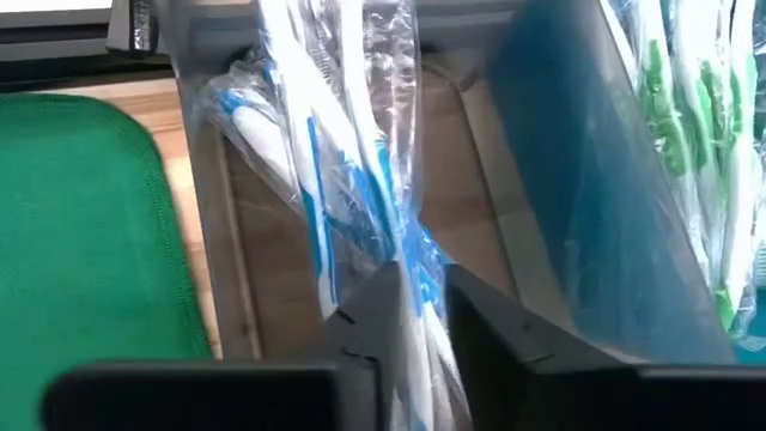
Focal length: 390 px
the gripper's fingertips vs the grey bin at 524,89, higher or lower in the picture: lower
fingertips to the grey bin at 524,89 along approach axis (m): 0.099
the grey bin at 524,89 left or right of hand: right
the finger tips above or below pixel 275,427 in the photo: above
